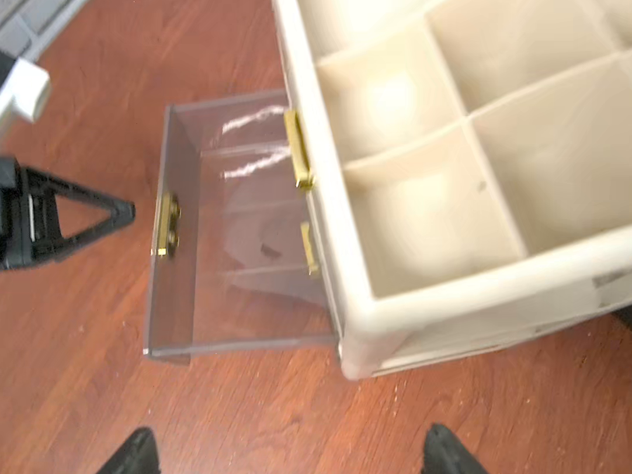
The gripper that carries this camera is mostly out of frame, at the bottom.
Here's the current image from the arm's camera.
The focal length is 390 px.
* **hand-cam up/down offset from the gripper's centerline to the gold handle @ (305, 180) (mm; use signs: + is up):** +33
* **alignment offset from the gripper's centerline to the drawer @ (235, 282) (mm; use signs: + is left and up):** [+67, -139]
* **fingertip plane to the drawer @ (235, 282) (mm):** 278
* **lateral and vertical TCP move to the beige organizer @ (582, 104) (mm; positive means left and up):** [-105, +61]
